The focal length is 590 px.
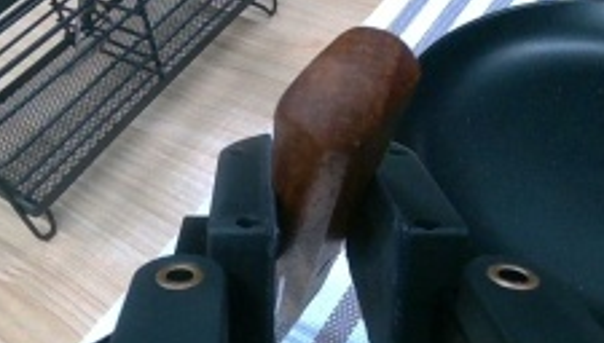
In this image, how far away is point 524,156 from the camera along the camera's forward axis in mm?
281

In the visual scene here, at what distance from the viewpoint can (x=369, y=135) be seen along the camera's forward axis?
7.6 centimetres

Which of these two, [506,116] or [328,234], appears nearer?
[328,234]

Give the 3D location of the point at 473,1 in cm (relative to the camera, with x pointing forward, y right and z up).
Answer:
(37.3, 10.7, 10.7)

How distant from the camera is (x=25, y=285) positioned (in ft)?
0.863

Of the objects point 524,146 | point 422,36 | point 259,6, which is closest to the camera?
point 524,146

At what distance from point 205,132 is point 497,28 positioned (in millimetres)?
165

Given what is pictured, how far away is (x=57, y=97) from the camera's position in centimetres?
34.0

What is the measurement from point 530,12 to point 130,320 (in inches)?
12.09

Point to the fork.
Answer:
(339, 143)

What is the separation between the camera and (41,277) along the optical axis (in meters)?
0.265

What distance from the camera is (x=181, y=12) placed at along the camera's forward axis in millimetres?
387

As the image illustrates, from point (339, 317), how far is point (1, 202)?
18.6cm

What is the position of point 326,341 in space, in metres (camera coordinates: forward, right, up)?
(0.239, 0.009, -0.069)

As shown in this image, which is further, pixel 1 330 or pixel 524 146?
pixel 524 146

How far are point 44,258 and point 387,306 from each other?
0.769ft

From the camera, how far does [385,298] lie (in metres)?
0.083

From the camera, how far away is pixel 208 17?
14.93 inches
